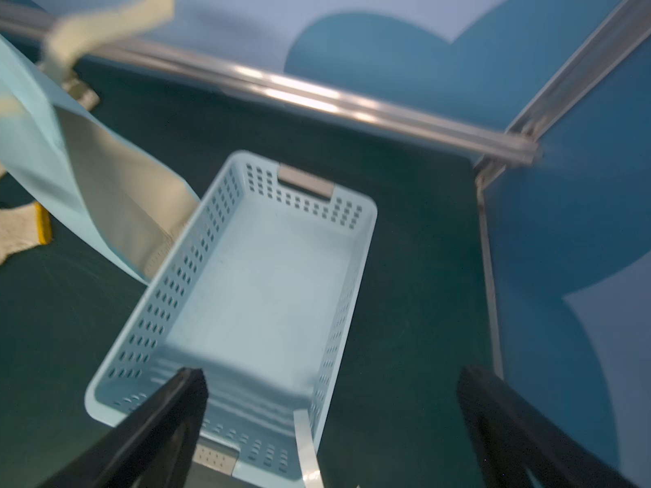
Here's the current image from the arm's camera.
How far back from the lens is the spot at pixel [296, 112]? Roughly 51.1 centimeters.
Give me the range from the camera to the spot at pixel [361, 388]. The spot at pixel [361, 388] sits about 36.6 centimeters away.
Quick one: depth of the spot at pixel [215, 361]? The camera is 35.2 centimeters from the spot at pixel [215, 361].
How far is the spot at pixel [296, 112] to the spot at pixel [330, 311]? roughly 34.9 centimeters
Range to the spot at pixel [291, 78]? About 46.7 centimeters from the camera.
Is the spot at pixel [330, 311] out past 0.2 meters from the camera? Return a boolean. True
